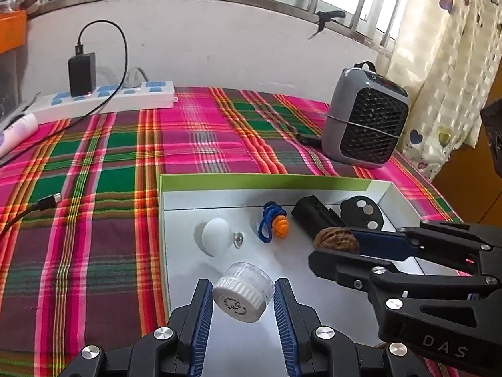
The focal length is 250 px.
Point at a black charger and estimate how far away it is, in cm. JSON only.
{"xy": [82, 75], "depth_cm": 26.2}
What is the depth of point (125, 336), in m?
0.121
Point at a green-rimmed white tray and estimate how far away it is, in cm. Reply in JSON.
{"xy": [258, 182], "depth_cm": 19.6}
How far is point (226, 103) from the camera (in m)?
0.390
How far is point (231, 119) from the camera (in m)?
0.343
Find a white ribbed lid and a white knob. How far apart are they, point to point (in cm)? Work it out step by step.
White ribbed lid: pixel (242, 296), depth ~ 10.6 cm
White knob: pixel (216, 232), depth ~ 15.9 cm
Offset across the image ~ 3.2 cm
Depth offset = 15.9 - 10.6 = 5.3 cm
Straight-line distance = sqrt(offset across the image**2 + depth offset**2) = sqrt(3.2**2 + 5.3**2) = 6.2 cm
